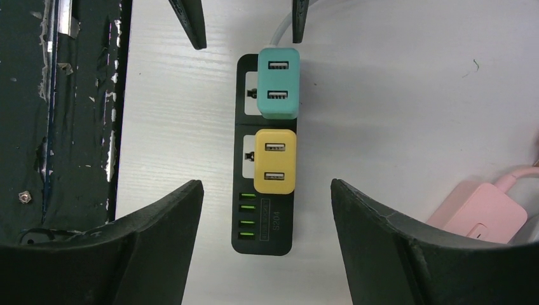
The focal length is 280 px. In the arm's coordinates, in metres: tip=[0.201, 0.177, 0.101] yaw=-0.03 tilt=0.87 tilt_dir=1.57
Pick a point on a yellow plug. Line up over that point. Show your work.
Yellow plug: pixel (274, 140)
Spot straight below the gripper: (266, 180)
Gap right in the image ~ 0.004 m
Gap up in the image ~ 0.024 m
Image right, in the arm's axes = (cos(yaw), sin(yaw)) = (cos(-0.03), sin(-0.03)) = (1.000, -0.030)
Image up, in the arm's axes = (-sin(yaw), cos(yaw)) = (0.030, 1.000)
Move = gap right * image right + gap up * image up = 0.004 * (1.000, -0.030) + 0.024 * (0.030, 1.000) = (0.005, 0.024) m
Target = tip + move = (0.201, 0.177) + (0.005, 0.024) = (0.206, 0.201) m
Length of the move = sqrt(0.005**2 + 0.024**2) = 0.025 m
Lined up before moving (within 0.02 m)? 0.025 >= 0.02, so no
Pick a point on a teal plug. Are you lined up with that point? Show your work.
Teal plug: pixel (278, 90)
Spot straight below the gripper: (266, 180)
Gap right in the image ~ 0.007 m
Gap up in the image ~ 0.054 m
Image right, in the arm's axes = (cos(yaw), sin(yaw)) = (cos(-0.03), sin(-0.03)) = (1.000, -0.030)
Image up, in the arm's axes = (-sin(yaw), cos(yaw)) = (0.030, 1.000)
Move = gap right * image right + gap up * image up = 0.007 * (1.000, -0.030) + 0.054 * (0.030, 1.000) = (0.009, 0.054) m
Target = tip + move = (0.201, 0.177) + (0.009, 0.054) = (0.210, 0.231) m
Length of the move = sqrt(0.009**2 + 0.054**2) = 0.055 m
Lined up (within 0.02 m)? 0.055 >= 0.02, so no
